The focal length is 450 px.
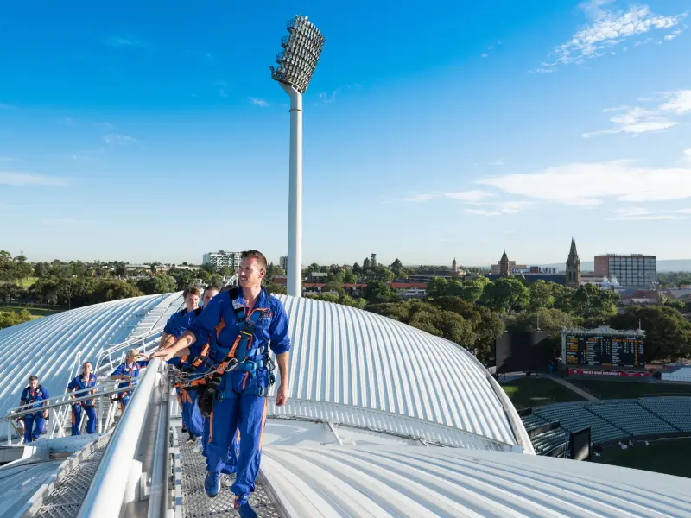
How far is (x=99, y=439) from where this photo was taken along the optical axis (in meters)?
5.34

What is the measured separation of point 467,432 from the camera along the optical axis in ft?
42.4

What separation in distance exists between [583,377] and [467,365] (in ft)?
94.9

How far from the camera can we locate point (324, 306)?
757 inches

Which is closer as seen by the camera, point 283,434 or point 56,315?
point 283,434

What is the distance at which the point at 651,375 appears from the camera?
4141 cm

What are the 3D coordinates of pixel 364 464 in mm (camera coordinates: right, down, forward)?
(205, 2290, 4978)

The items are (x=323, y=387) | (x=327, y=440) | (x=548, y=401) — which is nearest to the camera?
(x=327, y=440)

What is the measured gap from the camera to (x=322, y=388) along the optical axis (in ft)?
42.6

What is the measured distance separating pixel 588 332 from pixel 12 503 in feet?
135

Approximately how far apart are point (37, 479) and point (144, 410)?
3.29m

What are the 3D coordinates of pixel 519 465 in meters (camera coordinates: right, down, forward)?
(2.19, 2.61, 5.68)

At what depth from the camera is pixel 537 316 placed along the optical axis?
2092 inches

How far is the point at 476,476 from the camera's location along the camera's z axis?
4825mm

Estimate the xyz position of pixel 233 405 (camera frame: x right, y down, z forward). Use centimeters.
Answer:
(-86, 112, 339)

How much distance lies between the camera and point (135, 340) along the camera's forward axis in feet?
42.8

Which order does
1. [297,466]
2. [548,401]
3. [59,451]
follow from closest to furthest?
[297,466] → [59,451] → [548,401]

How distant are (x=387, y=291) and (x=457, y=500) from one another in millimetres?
69799

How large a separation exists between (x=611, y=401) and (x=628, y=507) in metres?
35.8

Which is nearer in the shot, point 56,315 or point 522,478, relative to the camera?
point 522,478

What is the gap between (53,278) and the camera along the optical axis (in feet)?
228

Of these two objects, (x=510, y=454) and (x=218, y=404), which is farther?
(x=510, y=454)

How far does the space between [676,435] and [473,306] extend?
22.2 metres
